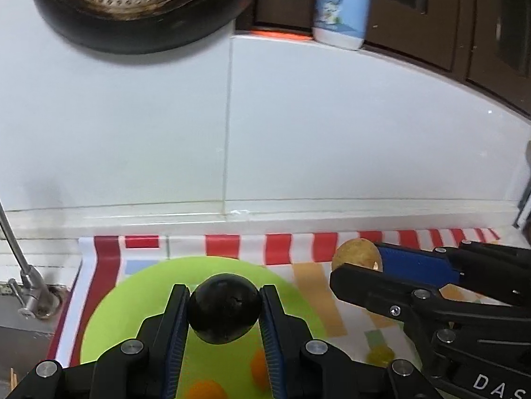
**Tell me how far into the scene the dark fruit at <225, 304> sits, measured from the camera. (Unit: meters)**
0.105

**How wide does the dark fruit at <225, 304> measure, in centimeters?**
3.0

